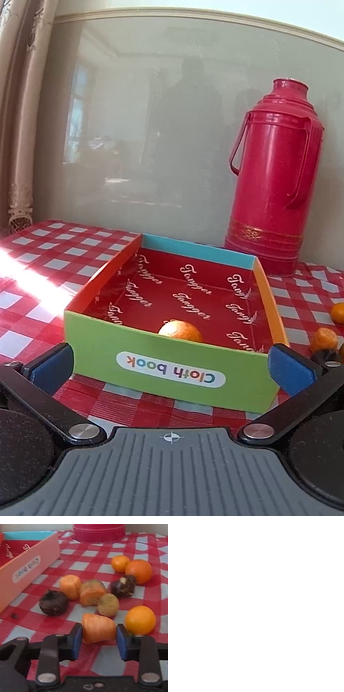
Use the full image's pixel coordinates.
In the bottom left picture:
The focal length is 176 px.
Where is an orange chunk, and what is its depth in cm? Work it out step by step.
Location: (98, 629)
Edge pixels: (98, 614), (100, 641)
Apparent size = sqrt((100 - 98)^2 + (641 - 614)^2) = 27 px
Physical size ≈ 2.2 cm
Distance from the camera = focal length * physical size / apparent size = 176 * 2.2 / 27 = 14.3 cm
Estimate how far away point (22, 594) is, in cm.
25.9
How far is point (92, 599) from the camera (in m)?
0.22
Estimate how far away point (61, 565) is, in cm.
34.2
